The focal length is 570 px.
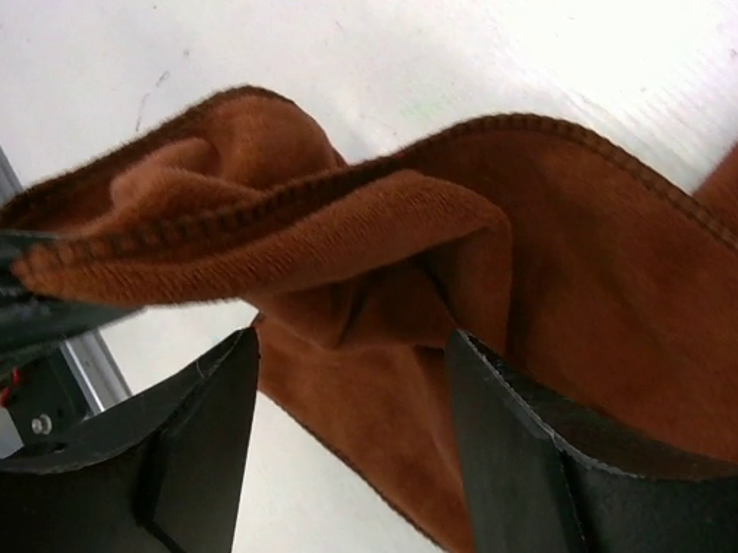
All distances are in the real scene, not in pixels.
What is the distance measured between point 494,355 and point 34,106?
39.1 cm

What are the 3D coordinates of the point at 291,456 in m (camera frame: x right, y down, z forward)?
(-0.039, 0.090, 0.283)

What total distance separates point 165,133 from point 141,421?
0.307ft

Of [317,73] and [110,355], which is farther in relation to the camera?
[110,355]

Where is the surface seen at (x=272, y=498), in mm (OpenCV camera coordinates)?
(-50, 114, 291)

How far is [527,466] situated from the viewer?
80 millimetres

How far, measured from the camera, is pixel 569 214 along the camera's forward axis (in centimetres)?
18.6

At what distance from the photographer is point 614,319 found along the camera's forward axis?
0.18 meters

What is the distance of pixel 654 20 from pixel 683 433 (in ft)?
0.45

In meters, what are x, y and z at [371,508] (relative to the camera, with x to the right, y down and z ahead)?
(0.001, 0.107, 0.261)

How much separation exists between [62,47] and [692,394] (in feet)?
1.32

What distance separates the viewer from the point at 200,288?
11.1cm

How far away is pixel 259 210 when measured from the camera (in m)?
0.12

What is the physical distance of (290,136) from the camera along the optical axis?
154 millimetres

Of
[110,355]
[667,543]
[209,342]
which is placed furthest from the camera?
[110,355]

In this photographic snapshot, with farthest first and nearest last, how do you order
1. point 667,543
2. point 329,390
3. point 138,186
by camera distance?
point 329,390 → point 138,186 → point 667,543

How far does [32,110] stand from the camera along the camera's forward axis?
387 mm

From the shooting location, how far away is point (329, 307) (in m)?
0.16

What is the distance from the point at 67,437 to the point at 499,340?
145mm

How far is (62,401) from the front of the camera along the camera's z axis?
1.181 feet

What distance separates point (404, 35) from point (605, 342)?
0.15m

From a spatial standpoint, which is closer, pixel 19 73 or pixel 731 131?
pixel 731 131
